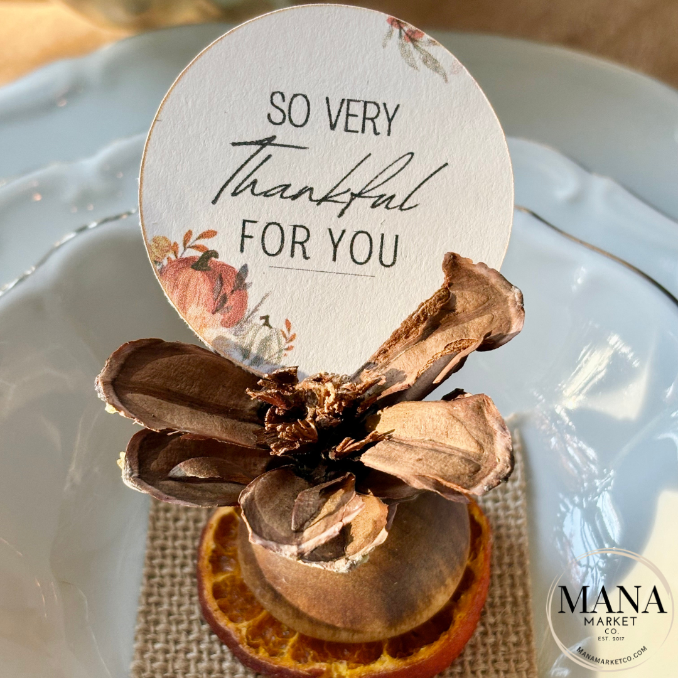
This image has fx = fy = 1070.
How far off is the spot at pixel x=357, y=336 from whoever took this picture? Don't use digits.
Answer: Seven inches.
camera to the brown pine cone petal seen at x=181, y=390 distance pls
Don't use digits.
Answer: Six inches.
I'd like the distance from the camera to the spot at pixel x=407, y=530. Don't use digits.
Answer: Seven inches.
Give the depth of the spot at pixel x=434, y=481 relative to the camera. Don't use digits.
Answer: Six inches.
